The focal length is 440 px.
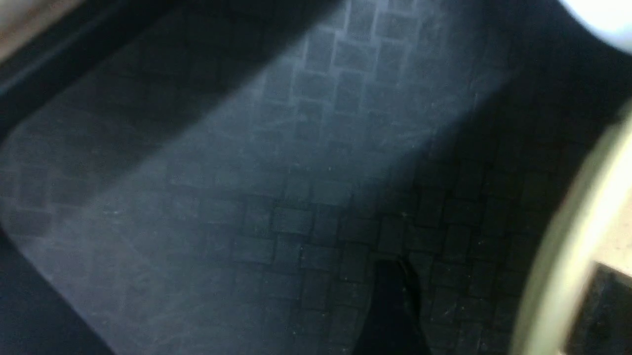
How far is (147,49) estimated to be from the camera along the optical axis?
0.129 metres

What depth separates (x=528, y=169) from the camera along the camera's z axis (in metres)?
0.144

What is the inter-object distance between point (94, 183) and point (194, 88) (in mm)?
41

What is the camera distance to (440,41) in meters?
0.136

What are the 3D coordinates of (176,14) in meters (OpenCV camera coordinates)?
(-0.040, -0.049, 0.129)

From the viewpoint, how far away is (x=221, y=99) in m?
0.133

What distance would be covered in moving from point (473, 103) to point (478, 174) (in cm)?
2.3

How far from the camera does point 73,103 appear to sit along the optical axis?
13.0 centimetres

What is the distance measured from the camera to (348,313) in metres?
0.146

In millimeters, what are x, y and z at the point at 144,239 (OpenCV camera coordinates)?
(-53, 17, 137)

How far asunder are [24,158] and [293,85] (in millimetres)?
81

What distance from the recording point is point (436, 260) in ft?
0.478

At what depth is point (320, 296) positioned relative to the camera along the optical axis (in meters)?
0.144

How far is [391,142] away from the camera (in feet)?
0.458

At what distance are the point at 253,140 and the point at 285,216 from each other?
2.6 centimetres

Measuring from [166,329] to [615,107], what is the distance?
0.160 m

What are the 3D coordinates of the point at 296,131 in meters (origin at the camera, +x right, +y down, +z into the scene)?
(-0.006, -0.016, 0.137)

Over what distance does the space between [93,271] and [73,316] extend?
0.051 ft
